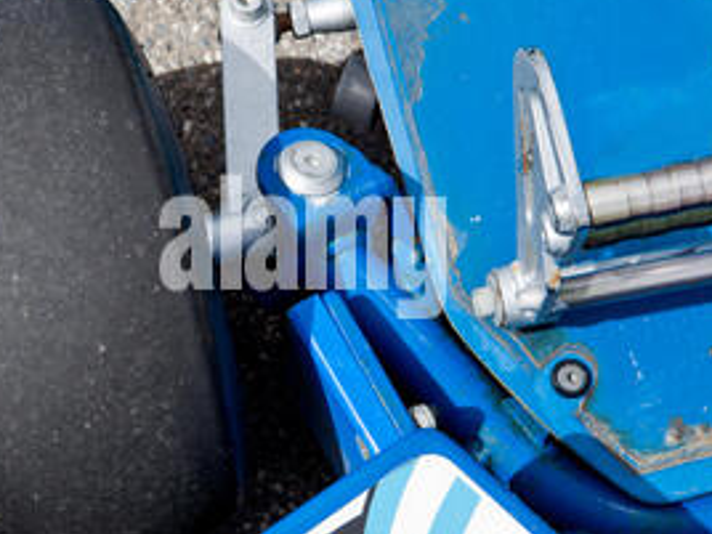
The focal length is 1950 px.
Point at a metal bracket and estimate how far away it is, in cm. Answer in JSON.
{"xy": [537, 203], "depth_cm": 85.2}
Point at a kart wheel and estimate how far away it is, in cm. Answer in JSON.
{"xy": [46, 282], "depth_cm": 83.6}
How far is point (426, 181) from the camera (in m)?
0.949
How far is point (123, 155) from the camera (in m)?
0.857
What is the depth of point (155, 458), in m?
0.866
